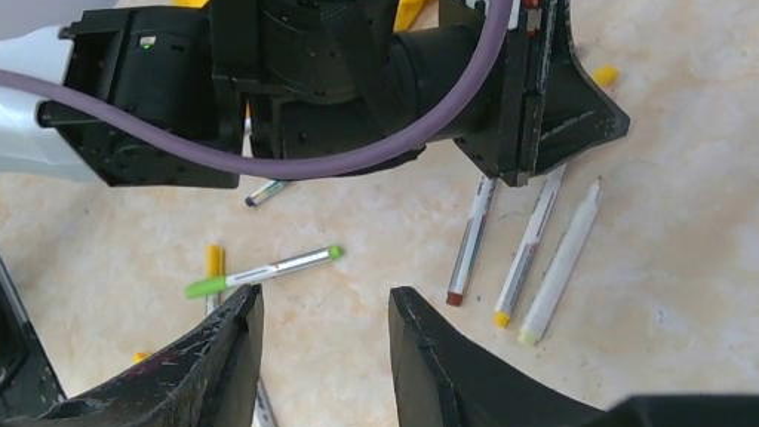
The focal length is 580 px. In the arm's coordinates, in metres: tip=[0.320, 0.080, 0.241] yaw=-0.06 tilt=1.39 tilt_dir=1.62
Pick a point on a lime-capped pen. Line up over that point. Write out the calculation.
Lime-capped pen: pixel (220, 283)
Spot straight below the gripper: (538, 417)
Offset right in the picture: about -0.234 m
Offset up in the picture: about 0.121 m
Picture right, in the arm's axes = (cos(yaw), sin(yaw)) = (cos(-0.06), sin(-0.06)) = (0.998, -0.060)
Picture up, in the arm's axes = (-sin(yaw), cos(yaw)) = (0.060, 0.998)
Move = offset right * picture right + offset up * picture up = -0.234 * (0.998, -0.060) + 0.121 * (0.060, 0.998) = (-0.226, 0.135) m
Goal = tip + move = (0.320, 0.080) + (-0.226, 0.135) = (0.094, 0.215) m
Length of the move = sqrt((-0.226)^2 + 0.135^2) = 0.263 m
Lined up already (within 0.02 m)? 0.263 >= 0.02, so no
